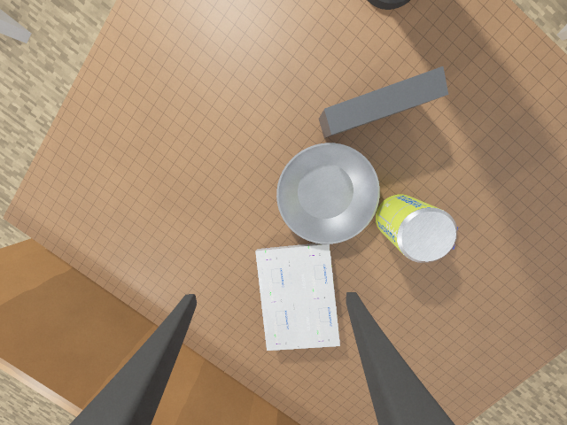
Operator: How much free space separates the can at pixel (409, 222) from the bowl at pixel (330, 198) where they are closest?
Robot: about 0.013 m
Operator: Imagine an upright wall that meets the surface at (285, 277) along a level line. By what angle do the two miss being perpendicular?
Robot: about 11°
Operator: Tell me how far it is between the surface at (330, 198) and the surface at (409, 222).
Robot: about 0.138 m
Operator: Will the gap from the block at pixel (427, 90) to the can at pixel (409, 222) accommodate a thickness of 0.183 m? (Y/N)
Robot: N
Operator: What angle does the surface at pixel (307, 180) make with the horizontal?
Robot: about 0°
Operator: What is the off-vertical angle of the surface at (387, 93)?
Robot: about 90°
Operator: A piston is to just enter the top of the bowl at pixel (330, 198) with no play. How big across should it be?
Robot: about 0.148 m
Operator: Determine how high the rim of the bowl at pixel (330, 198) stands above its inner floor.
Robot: about 0.036 m
